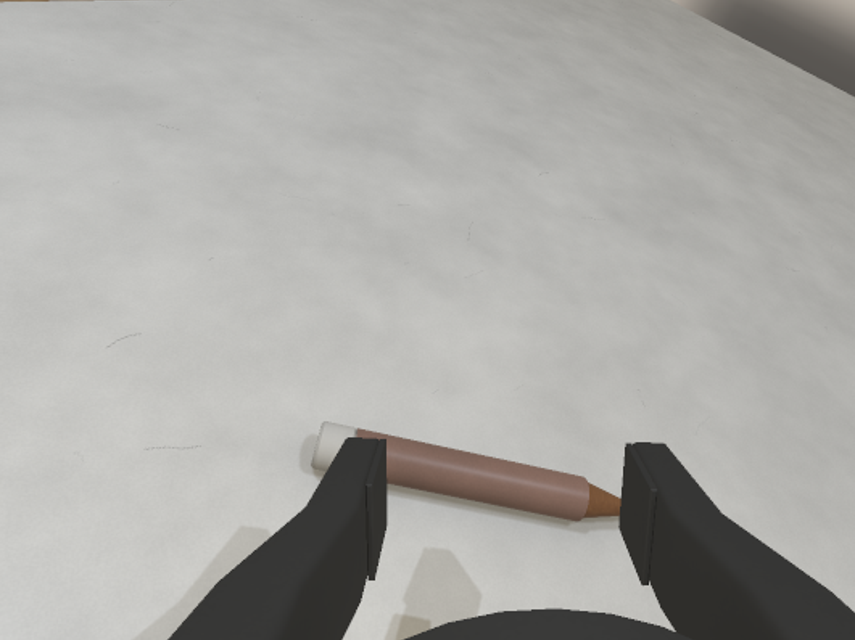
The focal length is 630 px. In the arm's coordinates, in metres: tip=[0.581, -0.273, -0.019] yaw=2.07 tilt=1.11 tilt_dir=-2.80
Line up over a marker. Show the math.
Marker: pixel (475, 476)
Going straight down, the gripper lands at: (425, 608)
Error right in the picture ≈ 0.011 m
Error up in the picture ≈ 0.039 m
Picture right, in the arm's axes = (cos(yaw), sin(yaw)) = (cos(2.07), sin(2.07)) = (-0.479, 0.878)
Picture up, in the arm's axes = (-sin(yaw), cos(yaw)) = (-0.878, -0.479)
Move = error right · picture right + error up · picture up = 0.011 · (-0.479, 0.878) + 0.039 · (-0.878, -0.479) = (-0.040, -0.009) m
New position = tip + move = (0.581, -0.273) + (-0.040, -0.009) = (0.541, -0.282) m
Length of the move = √((-0.040)² + (-0.009)²) = 0.041 m
Lined up before moving (within 0.02 m)? 0.041 ≥ 0.02, so no
